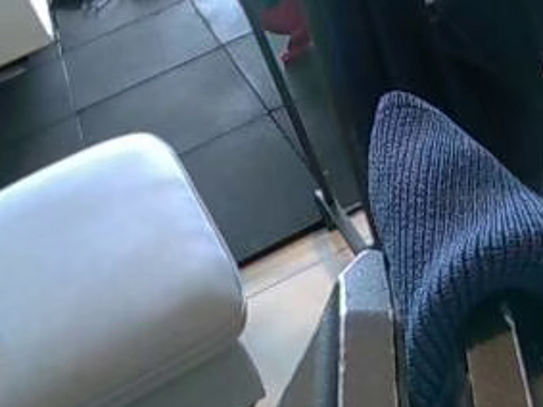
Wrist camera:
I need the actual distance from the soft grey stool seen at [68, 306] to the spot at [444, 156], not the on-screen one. 89.0cm
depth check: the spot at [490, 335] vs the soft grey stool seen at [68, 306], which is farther The soft grey stool seen at [68, 306]
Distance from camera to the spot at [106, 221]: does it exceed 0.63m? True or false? True
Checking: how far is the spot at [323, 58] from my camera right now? 88.2cm
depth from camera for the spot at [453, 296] 7.7cm
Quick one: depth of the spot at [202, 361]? 90.5cm
